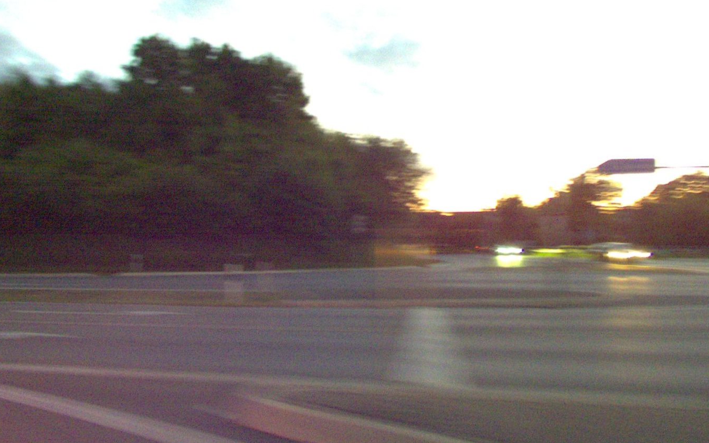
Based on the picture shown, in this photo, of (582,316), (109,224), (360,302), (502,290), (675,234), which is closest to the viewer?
(582,316)

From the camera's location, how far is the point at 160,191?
1285 inches

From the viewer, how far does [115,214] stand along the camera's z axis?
32.2m

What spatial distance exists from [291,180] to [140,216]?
1019cm

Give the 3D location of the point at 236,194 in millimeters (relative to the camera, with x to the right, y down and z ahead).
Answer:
(-8008, -1753, 34911)

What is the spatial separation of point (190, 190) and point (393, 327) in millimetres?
26474

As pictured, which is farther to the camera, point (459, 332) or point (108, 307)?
point (108, 307)

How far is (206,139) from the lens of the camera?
131ft

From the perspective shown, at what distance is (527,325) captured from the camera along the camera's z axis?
32.5 ft

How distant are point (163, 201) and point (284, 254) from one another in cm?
844

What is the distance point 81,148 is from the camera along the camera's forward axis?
114ft

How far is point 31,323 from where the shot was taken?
1042 cm

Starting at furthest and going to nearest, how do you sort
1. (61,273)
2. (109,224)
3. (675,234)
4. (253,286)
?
(675,234) → (109,224) → (61,273) → (253,286)

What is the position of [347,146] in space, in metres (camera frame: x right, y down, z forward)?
(-0.75, -7.14, 51.98)

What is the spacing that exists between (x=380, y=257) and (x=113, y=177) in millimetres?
20480

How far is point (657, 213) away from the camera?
7586cm

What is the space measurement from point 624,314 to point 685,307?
7.31 ft

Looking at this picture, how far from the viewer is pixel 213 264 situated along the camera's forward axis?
3216 centimetres

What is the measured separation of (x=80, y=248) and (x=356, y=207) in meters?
19.4

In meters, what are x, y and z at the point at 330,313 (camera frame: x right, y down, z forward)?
(-0.57, 2.11, 12.32)

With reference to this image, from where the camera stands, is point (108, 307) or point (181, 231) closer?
point (108, 307)

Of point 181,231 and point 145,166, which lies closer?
point 181,231

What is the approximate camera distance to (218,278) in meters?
25.8
